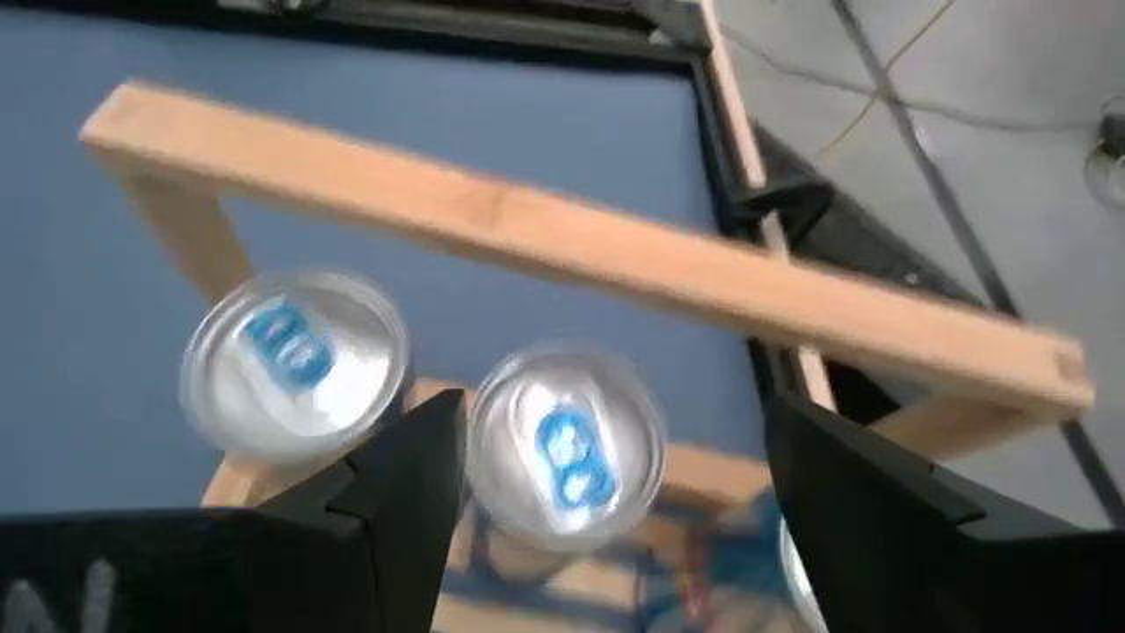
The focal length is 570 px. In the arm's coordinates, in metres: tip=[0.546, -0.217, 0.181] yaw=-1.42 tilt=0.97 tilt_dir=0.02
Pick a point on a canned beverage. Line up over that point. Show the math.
Canned beverage: at (294, 371)
Where the gripper would land: (597, 463)
Error right in the image ≈ -0.072 m
Error up in the image ≈ 0.019 m
Image right, in the arm's axes = (cos(yaw), sin(yaw)) = (cos(-1.42), sin(-1.42)) = (0.150, -0.989)
Image up, in the arm's axes = (-sin(yaw), cos(yaw)) = (0.989, 0.150)
Move = error right · image right + error up · image up = -0.072 · (0.150, -0.989) + 0.019 · (0.989, 0.150) = (0.008, 0.074) m
New position = tip + move = (0.546, -0.217) + (0.008, 0.074) = (0.554, -0.143) m
Length of the move = √(0.008² + 0.074²) = 0.074 m
Lined up to begin with (within 0.02 m)? 0.074 ≥ 0.02, so no
